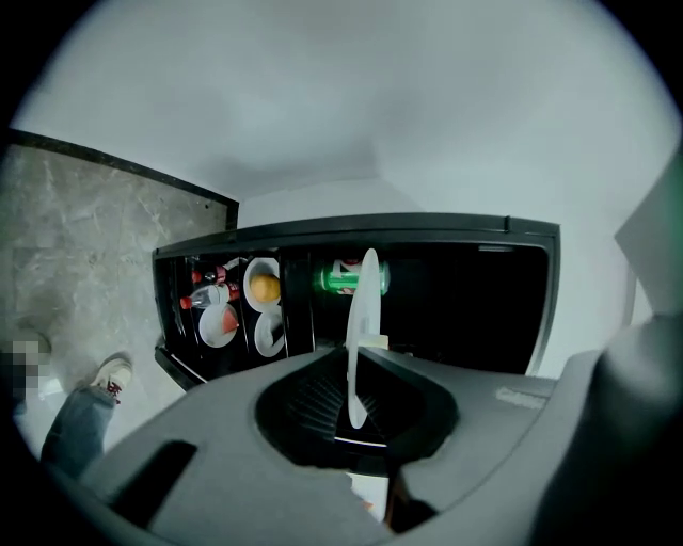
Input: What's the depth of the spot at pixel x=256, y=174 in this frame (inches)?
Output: 19.3 inches, roughly.
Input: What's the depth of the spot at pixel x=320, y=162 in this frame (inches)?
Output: 18.2 inches, roughly.
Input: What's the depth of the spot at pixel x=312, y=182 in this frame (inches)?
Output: 23.1 inches, roughly.
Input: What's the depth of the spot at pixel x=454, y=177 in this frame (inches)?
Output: 18.5 inches, roughly.
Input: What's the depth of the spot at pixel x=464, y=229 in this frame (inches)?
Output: 5.9 inches, roughly.
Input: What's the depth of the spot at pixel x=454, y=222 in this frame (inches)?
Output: 6.0 inches, roughly.
